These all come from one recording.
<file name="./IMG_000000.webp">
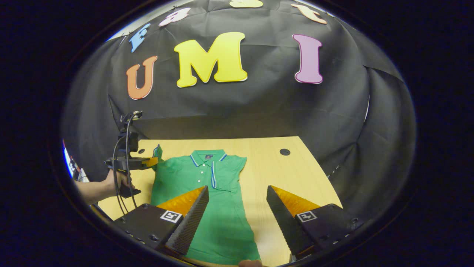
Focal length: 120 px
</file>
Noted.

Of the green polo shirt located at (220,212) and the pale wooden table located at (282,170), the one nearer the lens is the green polo shirt.
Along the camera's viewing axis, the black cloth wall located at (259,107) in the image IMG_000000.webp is 55 cm out.
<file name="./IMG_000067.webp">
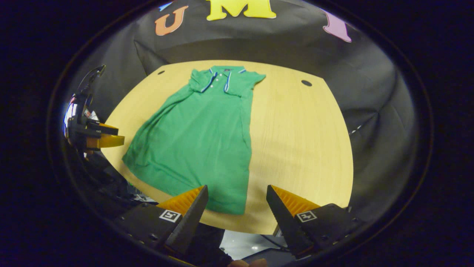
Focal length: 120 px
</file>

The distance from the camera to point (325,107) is 35 cm.
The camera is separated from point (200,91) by 37 cm.
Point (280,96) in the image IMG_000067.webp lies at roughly 37 cm from the camera.
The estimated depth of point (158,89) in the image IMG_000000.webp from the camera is 49 cm.
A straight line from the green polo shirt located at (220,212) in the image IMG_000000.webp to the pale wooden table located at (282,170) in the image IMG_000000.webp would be 30 cm long.
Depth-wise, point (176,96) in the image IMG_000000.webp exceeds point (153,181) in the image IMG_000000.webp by 14 cm.
